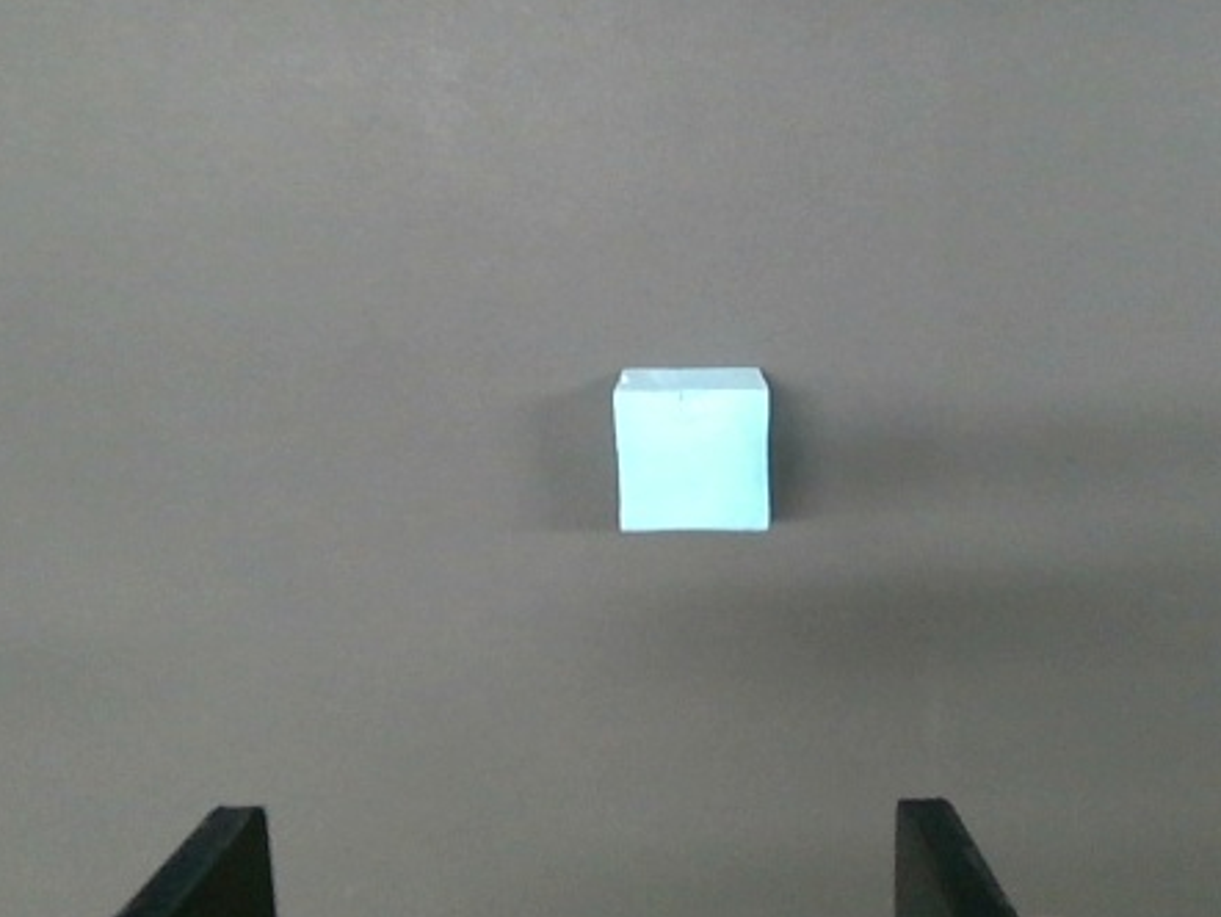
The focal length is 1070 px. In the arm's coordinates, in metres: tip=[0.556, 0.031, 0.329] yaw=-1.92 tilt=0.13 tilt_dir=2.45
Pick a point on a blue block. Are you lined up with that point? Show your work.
Blue block: pixel (694, 448)
Spot straight below the gripper: (658, 478)
Error right in the picture: about 0.015 m
Error up in the picture: about 0.013 m
Picture right, in the arm's axes = (cos(yaw), sin(yaw)) = (cos(-1.92), sin(-1.92)) = (-0.342, -0.940)
Picture up, in the arm's axes = (-sin(yaw), cos(yaw)) = (0.940, -0.342)
Move = error right * picture right + error up * picture up = 0.015 * (-0.342, -0.940) + 0.013 * (0.940, -0.342) = (0.007, -0.019) m
Target = tip + move = (0.556, 0.031) + (0.007, -0.019) = (0.563, 0.012) m
Length of the move = sqrt(0.007^2 + (-0.019)^2) = 0.02025 m
Lined up (within 0.02 m)? 0.02025 >= 0.02, so no
